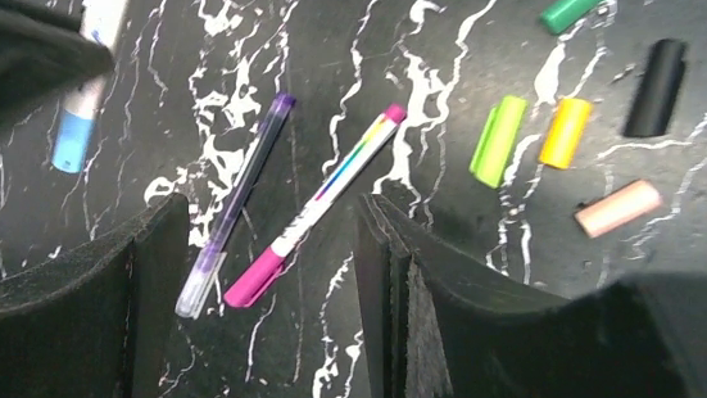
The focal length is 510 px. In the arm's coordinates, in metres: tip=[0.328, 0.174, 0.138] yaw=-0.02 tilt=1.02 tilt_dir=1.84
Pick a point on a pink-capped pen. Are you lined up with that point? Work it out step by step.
Pink-capped pen: at (316, 204)
Spot straight below the gripper: (374, 194)
Offset right in the picture ≈ -0.028 m
Offset up in the picture ≈ -0.006 m
Picture right, in the arm's axes = (cos(yaw), sin(yaw)) = (cos(-0.02), sin(-0.02)) = (1.000, -0.020)
Picture up, in the arm's axes = (-sin(yaw), cos(yaw)) = (0.020, 1.000)
Move = offset right * picture right + offset up * picture up = -0.028 * (1.000, -0.020) + (-0.006) * (0.020, 1.000) = (-0.028, -0.005) m
Goal = tip + move = (0.328, 0.174) + (-0.028, -0.005) = (0.300, 0.169) m
Distance to move = sqrt((-0.028)^2 + (-0.005)^2) = 0.028 m
Lined up (within 0.02 m)? 0.028 >= 0.02, so no
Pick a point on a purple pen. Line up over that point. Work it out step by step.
Purple pen: at (235, 204)
Spot straight below the gripper: (374, 194)
Offset right in the picture ≈ -0.077 m
Offset up in the picture ≈ -0.007 m
Picture right, in the arm's axes = (cos(yaw), sin(yaw)) = (cos(-0.02), sin(-0.02)) = (1.000, -0.020)
Picture up, in the arm's axes = (-sin(yaw), cos(yaw)) = (0.020, 1.000)
Move = offset right * picture right + offset up * picture up = -0.077 * (1.000, -0.020) + (-0.007) * (0.020, 1.000) = (-0.077, -0.005) m
Goal = tip + move = (0.328, 0.174) + (-0.077, -0.005) = (0.251, 0.169) m
Distance to move = sqrt((-0.077)^2 + (-0.005)^2) = 0.077 m
Lined up before moving (within 0.02 m)? 0.077 >= 0.02, so no
